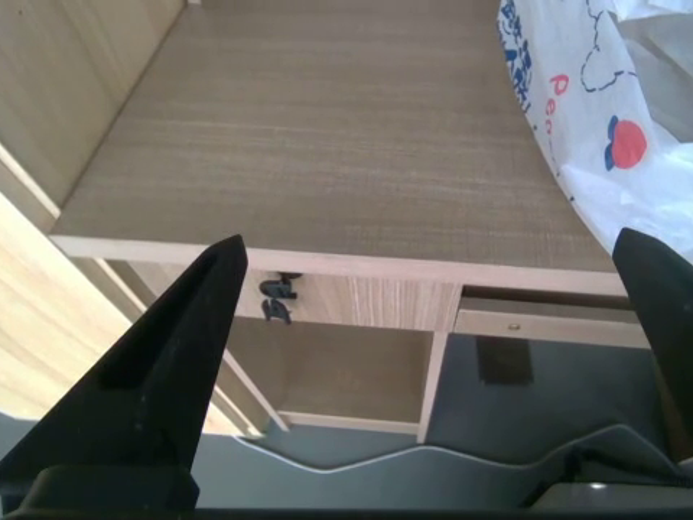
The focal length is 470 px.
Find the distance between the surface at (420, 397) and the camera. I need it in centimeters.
Around 88.9 centimetres.
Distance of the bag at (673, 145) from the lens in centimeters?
Around 24.4 centimetres.
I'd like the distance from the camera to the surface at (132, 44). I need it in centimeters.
Around 48.1 centimetres.
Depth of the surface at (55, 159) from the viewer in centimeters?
Around 40.1 centimetres.
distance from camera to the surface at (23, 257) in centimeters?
Around 43.8 centimetres.
